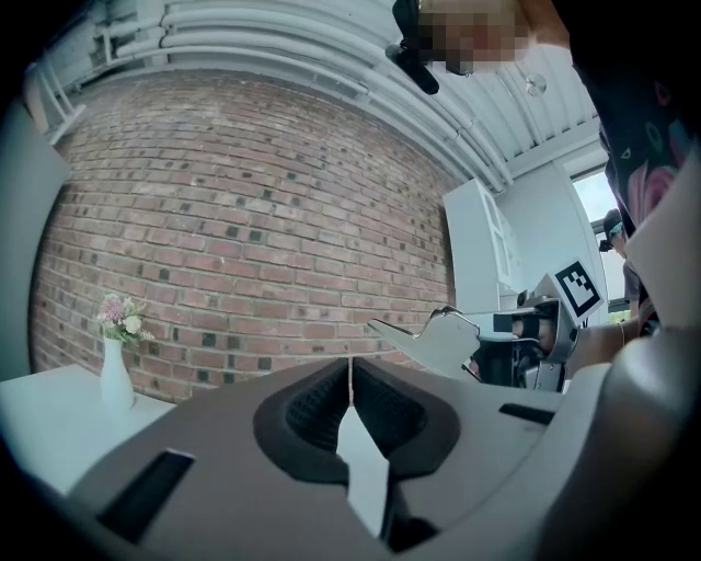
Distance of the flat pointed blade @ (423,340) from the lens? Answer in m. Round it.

0.17 meters.

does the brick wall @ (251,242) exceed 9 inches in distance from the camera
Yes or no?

Yes.

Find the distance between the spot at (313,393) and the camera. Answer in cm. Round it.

7 centimeters.

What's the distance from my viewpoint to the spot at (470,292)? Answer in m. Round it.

0.83 meters.

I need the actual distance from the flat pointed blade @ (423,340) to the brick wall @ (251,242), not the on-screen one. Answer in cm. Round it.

58 centimeters.

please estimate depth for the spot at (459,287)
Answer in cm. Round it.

90 centimeters.

